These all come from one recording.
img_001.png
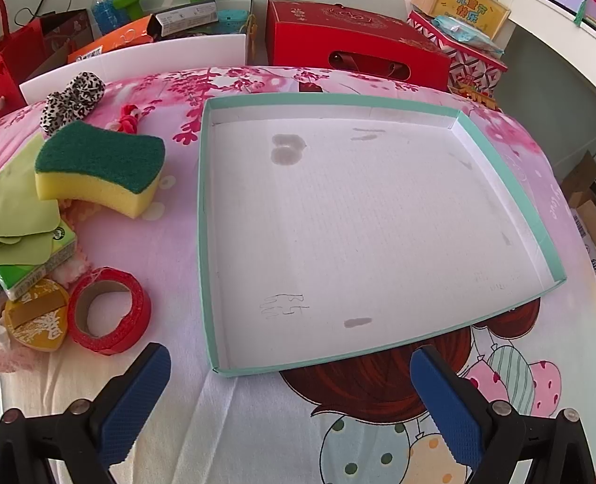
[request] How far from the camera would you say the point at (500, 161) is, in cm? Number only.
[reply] 25.3
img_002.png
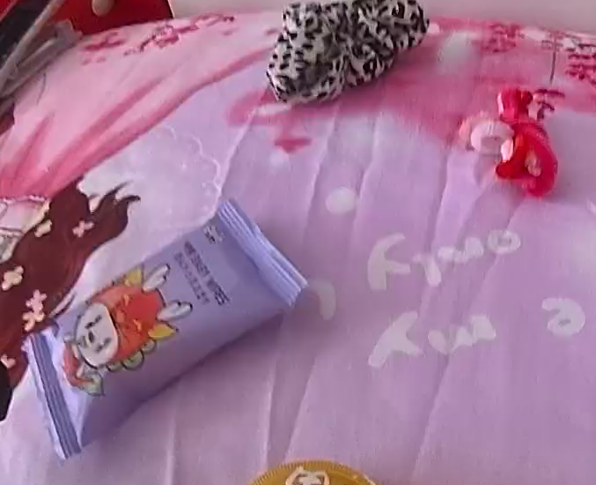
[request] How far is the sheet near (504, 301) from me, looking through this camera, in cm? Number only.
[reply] 18.4
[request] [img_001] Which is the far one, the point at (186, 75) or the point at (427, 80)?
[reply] point at (427, 80)
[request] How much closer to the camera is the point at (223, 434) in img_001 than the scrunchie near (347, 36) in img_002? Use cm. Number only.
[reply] 14.1
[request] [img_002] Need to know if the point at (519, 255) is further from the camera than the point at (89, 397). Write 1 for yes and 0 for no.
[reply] 1
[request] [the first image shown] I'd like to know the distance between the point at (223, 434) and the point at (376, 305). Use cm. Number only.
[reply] 12.5
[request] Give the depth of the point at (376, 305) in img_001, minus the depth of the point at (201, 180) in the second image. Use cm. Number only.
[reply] -7.8
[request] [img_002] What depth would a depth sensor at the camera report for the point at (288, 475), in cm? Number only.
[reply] 14.1
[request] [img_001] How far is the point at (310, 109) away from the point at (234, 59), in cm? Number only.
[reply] 18.9
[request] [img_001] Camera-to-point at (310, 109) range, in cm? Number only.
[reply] 27.3
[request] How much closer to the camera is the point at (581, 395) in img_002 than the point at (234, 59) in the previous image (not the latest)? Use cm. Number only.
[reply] 20.5
